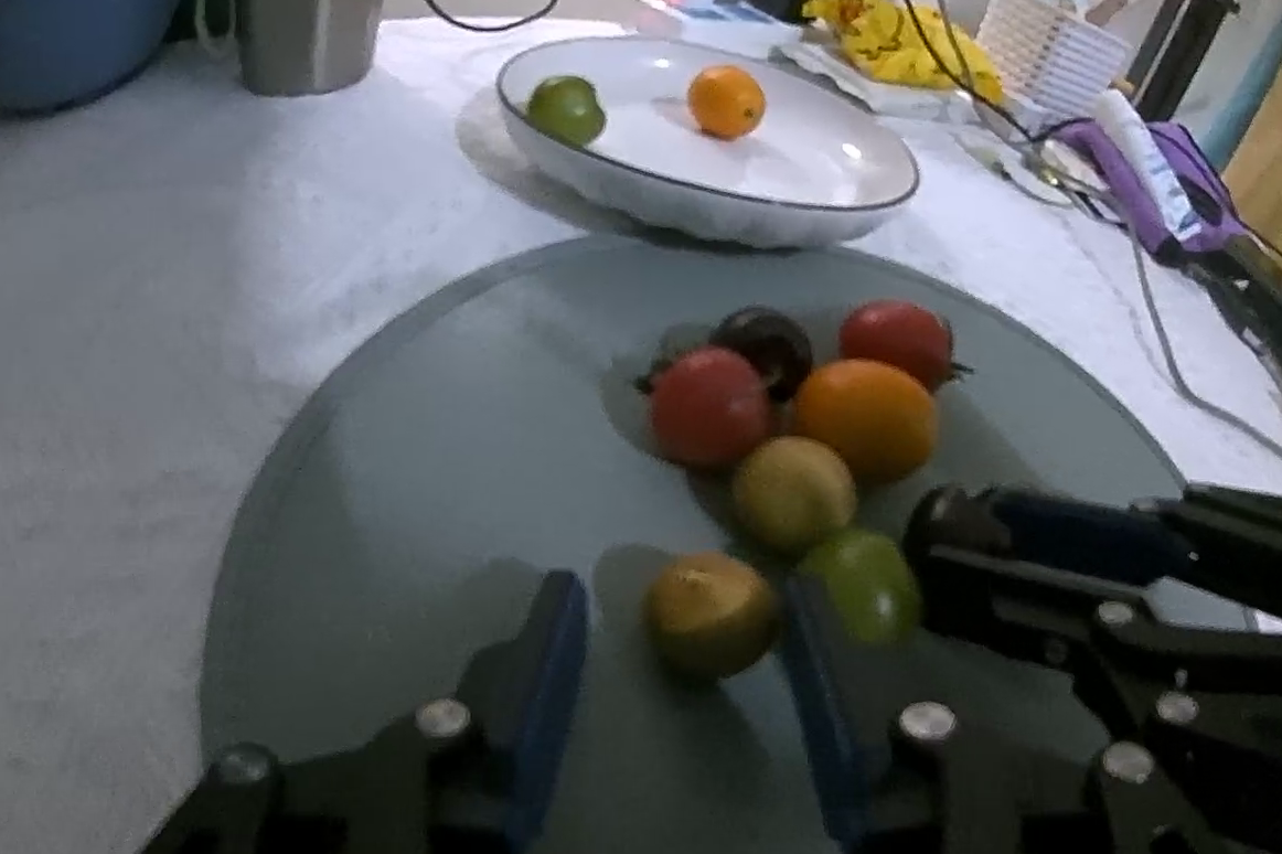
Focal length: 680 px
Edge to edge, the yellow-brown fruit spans 25 millimetres.
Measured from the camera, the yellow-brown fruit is 118 millimetres away.
